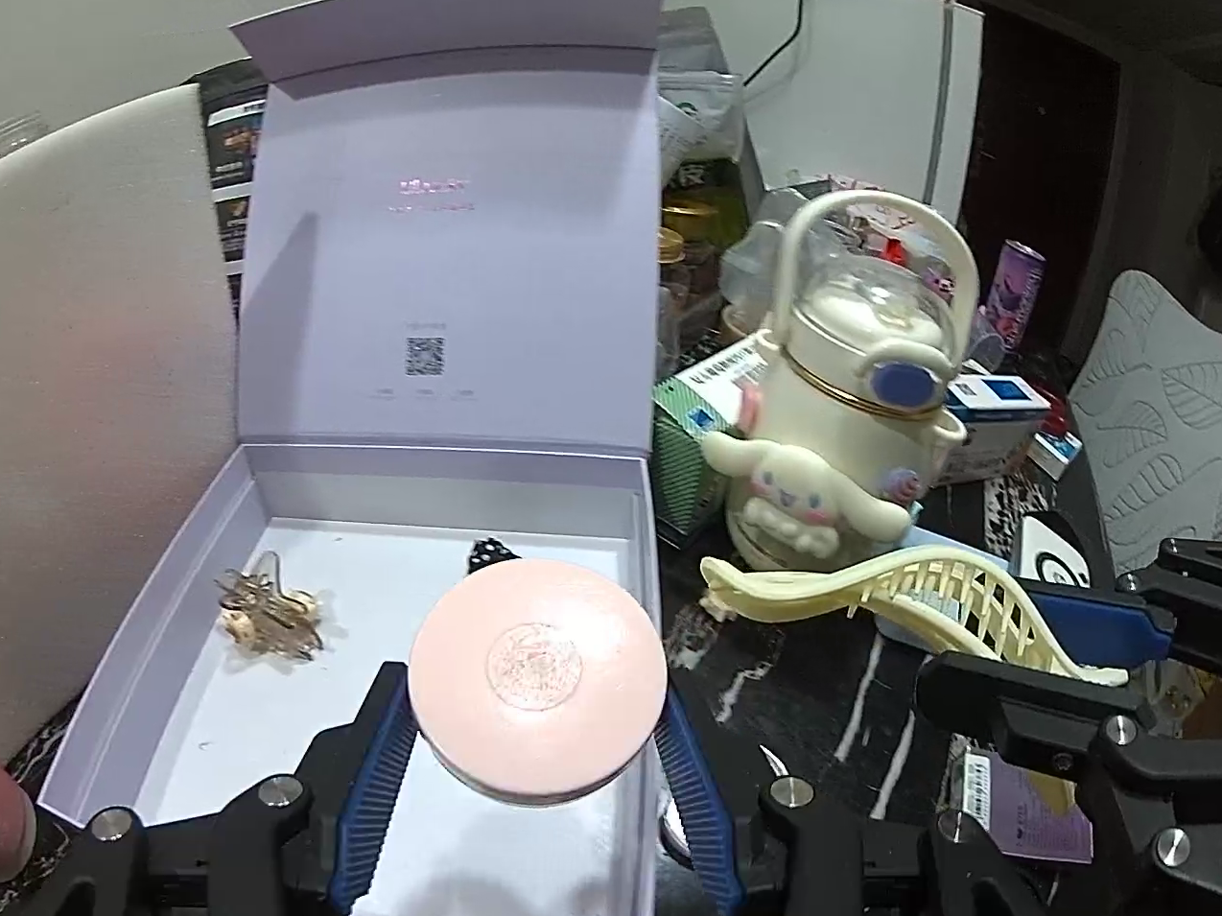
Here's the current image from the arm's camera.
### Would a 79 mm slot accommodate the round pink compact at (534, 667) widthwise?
yep

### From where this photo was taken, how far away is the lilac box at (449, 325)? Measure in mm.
276 mm or so.

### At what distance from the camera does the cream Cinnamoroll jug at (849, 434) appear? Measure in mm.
Around 213 mm.

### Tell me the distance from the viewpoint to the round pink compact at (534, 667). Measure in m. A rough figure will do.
0.11 m from the camera.

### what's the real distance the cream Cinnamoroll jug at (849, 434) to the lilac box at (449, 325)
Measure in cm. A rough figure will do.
It comes to 19 cm.

